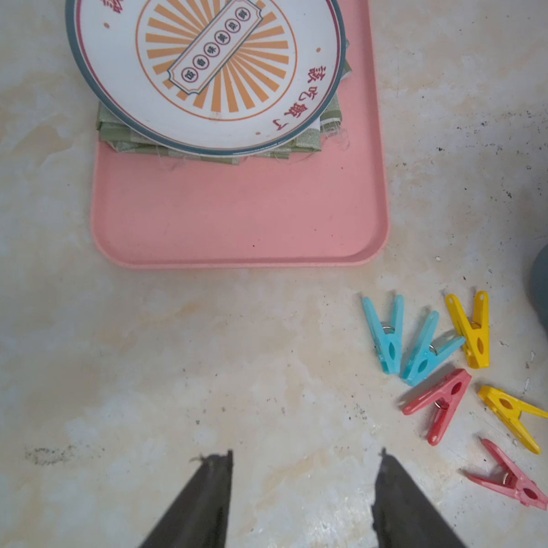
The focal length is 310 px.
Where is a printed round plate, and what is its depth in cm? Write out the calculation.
Position in the image: (218, 76)
Edges: (85, 78), (340, 78)
Apparent size = 340 - 85 = 255 px
Real size ≈ 17.8 cm
Distance = focal length · real size / apparent size = 310 · 17.8 / 255 = 21.6 cm
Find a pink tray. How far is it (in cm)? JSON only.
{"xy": [297, 212], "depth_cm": 24.2}
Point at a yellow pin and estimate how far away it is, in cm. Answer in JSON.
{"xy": [508, 408], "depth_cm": 22.5}
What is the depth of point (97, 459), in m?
0.199
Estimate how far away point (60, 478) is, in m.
0.195
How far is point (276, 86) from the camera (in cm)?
24.3
